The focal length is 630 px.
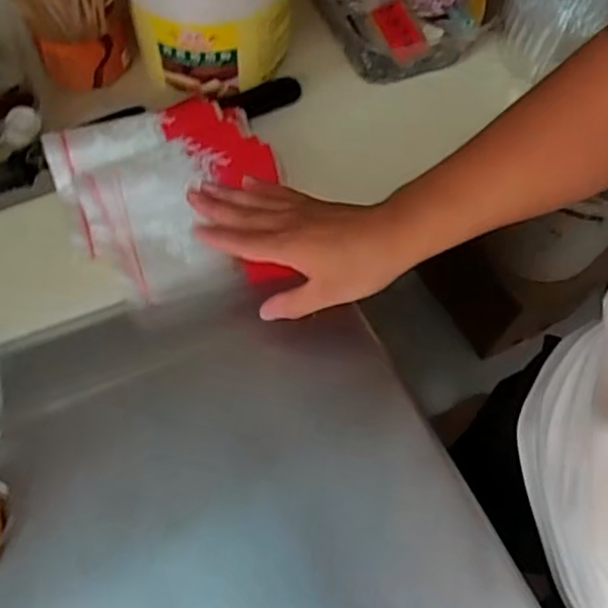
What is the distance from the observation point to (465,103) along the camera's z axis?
614mm

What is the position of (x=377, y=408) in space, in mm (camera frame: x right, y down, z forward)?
(61, 86, 529)

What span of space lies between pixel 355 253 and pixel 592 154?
15.5cm

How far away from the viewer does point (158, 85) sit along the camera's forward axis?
0.57 metres

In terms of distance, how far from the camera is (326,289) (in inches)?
17.39

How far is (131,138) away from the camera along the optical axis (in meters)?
0.51

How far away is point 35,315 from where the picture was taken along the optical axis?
49.4 cm

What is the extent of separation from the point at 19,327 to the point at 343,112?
1.139ft

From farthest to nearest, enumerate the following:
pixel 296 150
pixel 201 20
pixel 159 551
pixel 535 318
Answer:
pixel 535 318 → pixel 296 150 → pixel 201 20 → pixel 159 551

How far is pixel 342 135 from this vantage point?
590 millimetres

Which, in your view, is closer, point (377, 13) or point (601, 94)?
point (601, 94)

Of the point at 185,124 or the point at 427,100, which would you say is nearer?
the point at 185,124

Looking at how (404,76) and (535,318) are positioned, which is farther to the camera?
(535,318)

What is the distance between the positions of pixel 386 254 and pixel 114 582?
0.29 metres

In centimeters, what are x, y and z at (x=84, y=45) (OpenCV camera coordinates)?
(-19.0, -22.4, 52.9)

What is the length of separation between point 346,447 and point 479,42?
408mm

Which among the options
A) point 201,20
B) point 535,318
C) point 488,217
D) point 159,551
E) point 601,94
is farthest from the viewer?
point 535,318

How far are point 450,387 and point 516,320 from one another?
195 millimetres

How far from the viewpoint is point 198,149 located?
1.687 ft

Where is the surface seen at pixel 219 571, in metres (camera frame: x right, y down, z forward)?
(-0.060, 0.188, 0.450)

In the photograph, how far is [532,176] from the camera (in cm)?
38.0

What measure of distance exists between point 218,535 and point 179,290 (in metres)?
0.18

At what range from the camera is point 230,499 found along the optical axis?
0.48 m
